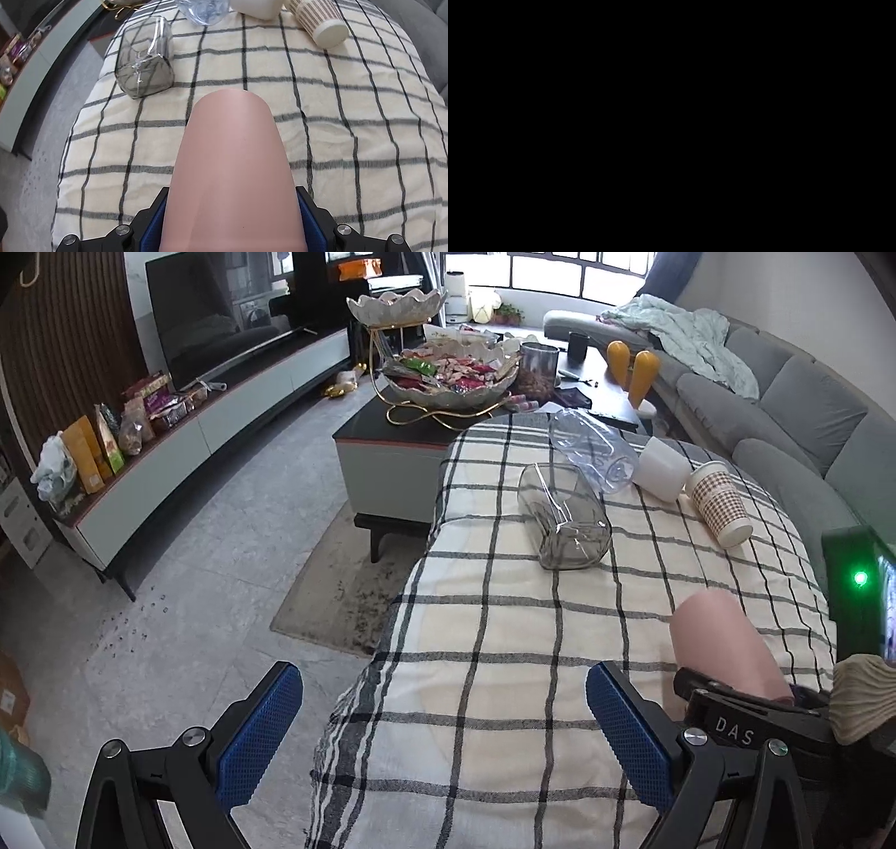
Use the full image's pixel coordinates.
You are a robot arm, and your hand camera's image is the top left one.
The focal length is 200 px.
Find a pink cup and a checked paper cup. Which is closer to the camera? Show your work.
Pink cup: pixel (233, 187), depth ≈ 7.8 cm
Checked paper cup: pixel (317, 10), depth ≈ 19.2 cm
Comparison: 7.8 < 19.2
Closer to the camera: pink cup
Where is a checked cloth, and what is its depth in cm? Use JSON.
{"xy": [342, 122], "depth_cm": 18.0}
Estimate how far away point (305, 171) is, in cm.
16.3
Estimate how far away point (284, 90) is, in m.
0.20
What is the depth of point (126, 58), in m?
0.18
